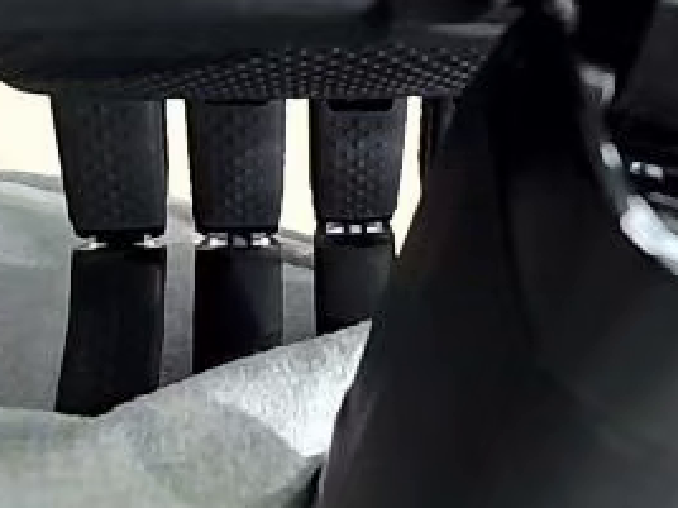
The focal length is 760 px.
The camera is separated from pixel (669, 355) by 65 millimeters.
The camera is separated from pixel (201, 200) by 130 millimeters.
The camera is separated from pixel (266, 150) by 121 millimeters.
